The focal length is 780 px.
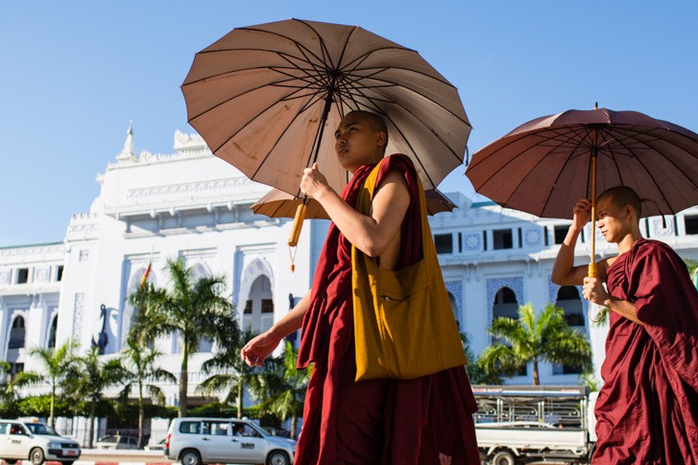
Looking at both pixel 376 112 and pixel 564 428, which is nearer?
pixel 376 112

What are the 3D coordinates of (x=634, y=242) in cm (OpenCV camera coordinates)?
(130, 4, 361)

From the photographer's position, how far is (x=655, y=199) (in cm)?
433

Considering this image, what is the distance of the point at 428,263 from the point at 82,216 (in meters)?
43.7

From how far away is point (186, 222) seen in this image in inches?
1548

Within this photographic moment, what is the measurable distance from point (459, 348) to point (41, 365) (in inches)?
1728

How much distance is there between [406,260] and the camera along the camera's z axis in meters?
2.43

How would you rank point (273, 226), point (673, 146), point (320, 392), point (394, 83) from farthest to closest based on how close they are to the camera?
point (273, 226) → point (673, 146) → point (394, 83) → point (320, 392)

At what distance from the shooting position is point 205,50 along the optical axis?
9.78 ft

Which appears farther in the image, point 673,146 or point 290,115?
point 673,146

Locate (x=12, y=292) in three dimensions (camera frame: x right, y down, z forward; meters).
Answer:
(-19.86, 3.57, 45.80)

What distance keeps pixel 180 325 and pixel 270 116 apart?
23839 mm

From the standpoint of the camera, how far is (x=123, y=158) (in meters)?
41.9

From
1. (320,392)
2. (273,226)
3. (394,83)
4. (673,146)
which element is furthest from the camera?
(273,226)

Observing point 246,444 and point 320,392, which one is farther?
point 246,444

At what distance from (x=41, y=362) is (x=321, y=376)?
140 feet

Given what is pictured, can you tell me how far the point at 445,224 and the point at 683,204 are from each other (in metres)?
34.7

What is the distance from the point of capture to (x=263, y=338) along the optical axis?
9.05 feet

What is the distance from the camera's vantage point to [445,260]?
3799cm

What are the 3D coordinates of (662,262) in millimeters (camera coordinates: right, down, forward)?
(1326, 125, 3346)

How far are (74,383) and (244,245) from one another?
10319mm

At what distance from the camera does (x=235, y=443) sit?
689 inches

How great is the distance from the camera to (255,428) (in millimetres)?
17890
